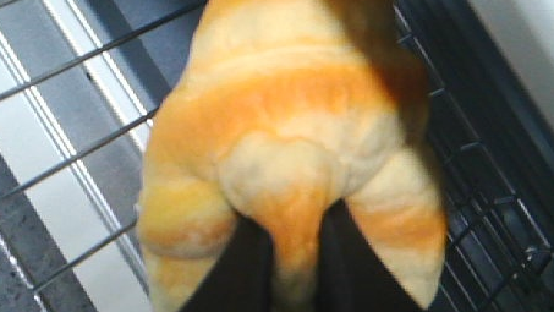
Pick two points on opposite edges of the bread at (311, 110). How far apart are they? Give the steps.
Physical size ≈ 6.0 cm
Edge pixels: (152, 131), (425, 96)
Apparent size = √((425 − 152)² + (131 − 96)²) = 275 px
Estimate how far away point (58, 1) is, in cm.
20.9
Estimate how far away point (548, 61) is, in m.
0.087
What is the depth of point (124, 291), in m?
0.194
